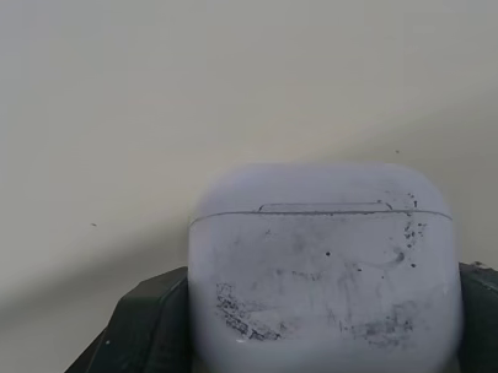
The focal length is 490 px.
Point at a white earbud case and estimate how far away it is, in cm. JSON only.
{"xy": [322, 274], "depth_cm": 8.2}
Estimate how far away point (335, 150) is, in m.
0.117
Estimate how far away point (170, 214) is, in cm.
11.0
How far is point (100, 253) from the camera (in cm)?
10.7
